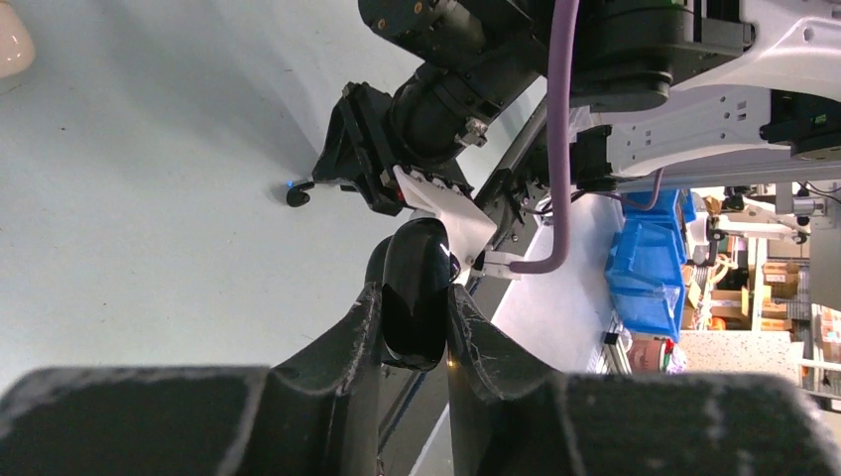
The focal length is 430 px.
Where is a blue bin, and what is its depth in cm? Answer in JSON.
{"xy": [629, 268], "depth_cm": 85.9}
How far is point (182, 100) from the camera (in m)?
0.29
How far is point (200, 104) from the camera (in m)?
0.30
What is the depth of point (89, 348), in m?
0.25
